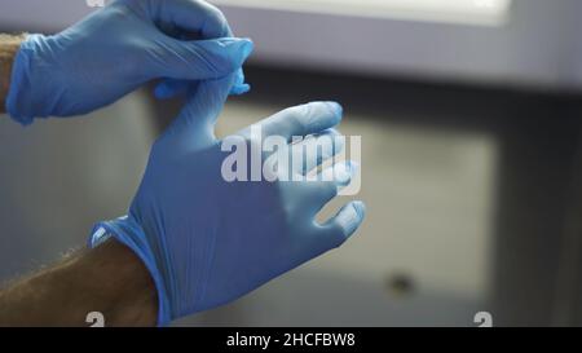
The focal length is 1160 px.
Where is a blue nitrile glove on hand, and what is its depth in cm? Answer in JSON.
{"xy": [225, 215], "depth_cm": 89.0}
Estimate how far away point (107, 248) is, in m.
0.903
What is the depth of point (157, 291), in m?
0.893
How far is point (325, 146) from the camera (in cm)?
93.1
